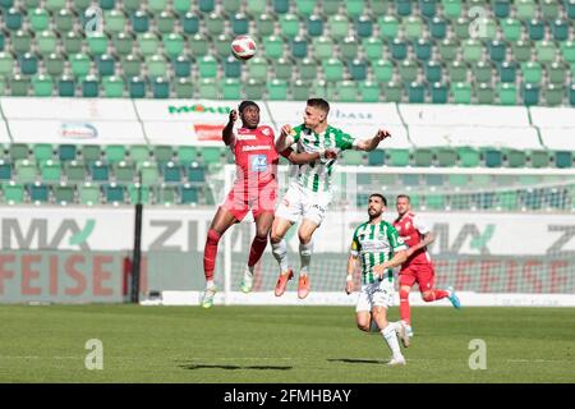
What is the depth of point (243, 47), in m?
17.14
